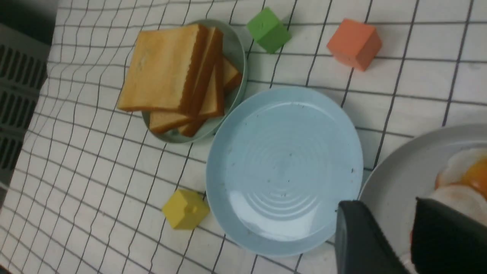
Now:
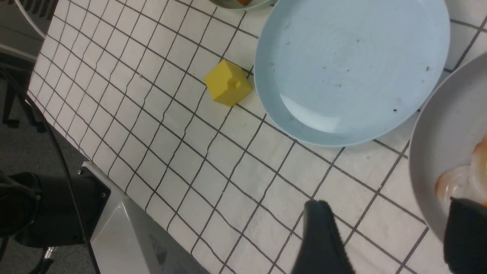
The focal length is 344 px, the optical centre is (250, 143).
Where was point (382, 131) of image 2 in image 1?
[331, 232]
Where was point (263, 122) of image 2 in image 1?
[225, 240]
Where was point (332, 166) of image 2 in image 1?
[296, 273]
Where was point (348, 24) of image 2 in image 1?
[280, 140]
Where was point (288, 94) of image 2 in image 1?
[241, 209]
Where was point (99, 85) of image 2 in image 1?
[64, 228]
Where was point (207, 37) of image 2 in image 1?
[161, 168]
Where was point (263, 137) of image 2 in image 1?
[227, 255]
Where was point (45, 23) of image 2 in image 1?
[8, 174]
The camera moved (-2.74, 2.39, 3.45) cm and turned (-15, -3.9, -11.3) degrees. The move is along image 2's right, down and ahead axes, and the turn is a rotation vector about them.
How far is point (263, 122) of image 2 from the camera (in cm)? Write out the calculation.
Match in image 1: (225, 240)
Lens distortion: small
With the camera's turn undone = (225, 240) rotated by (15, 3.9, 11.3) degrees = (240, 144)
Shift in x = 240 − 263 = -23 px
Pixels from centre = 240 − 250 = -10 px
Depth = (focal length × move right − pixels from centre × move ahead) ÷ shift = (344 × (-2.74) − (-10) × 3.45) ÷ (-23) = (-942.56 − (-34.5)) ÷ (-23) = -908.06 ÷ (-23) = 39.5 cm
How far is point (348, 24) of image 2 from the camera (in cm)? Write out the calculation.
Match in image 1: (280, 140)
Lens distortion: small
With the camera's turn undone = (280, 140) rotated by (15, 3.9, 11.3) degrees = (314, 56)
Shift in x = 314 − 348 = -34 px
Pixels from centre = 314 − 250 = 64 px
Depth = (focal length × move right − pixels from centre × move ahead) ÷ shift = (344 × (-2.74) − 64 × 3.45) ÷ (-34) = (-942.56 − 220.8) ÷ (-34) = -1163.36 ÷ (-34) = 34.2 cm
